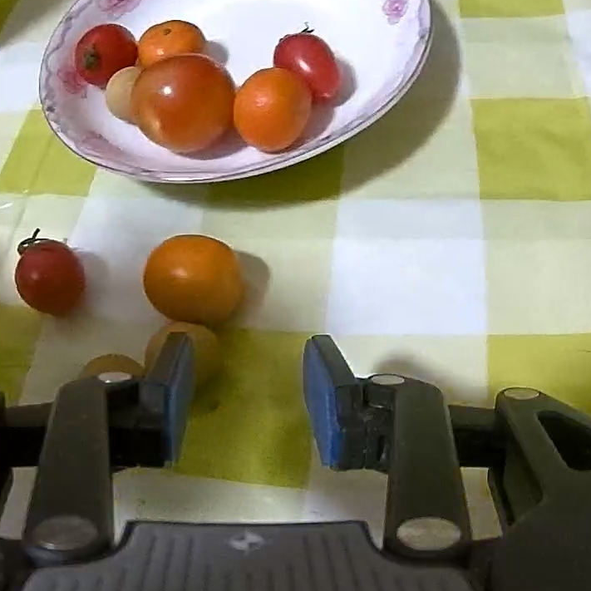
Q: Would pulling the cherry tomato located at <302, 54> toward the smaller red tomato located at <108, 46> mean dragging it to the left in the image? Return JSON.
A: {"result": "yes"}
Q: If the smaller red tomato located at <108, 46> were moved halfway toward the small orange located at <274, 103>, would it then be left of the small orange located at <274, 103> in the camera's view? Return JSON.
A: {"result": "yes"}
